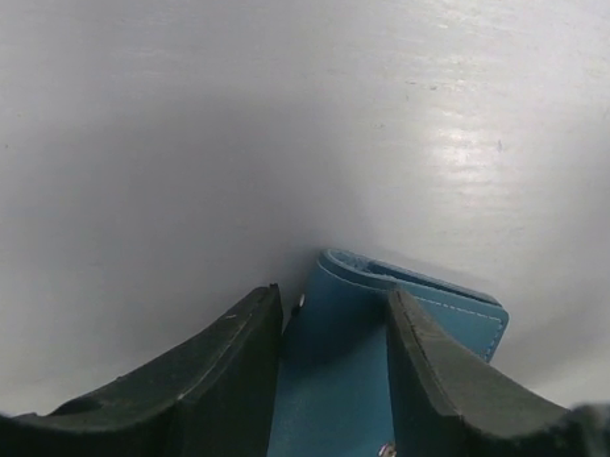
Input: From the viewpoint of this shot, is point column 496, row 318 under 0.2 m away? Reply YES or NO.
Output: YES
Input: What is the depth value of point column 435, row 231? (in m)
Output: 0.165 m
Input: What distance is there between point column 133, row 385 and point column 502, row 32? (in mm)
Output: 120 mm
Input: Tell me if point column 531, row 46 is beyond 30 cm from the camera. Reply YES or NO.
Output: NO
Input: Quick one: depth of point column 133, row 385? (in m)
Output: 0.085 m
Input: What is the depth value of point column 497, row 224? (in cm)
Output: 17.4 cm
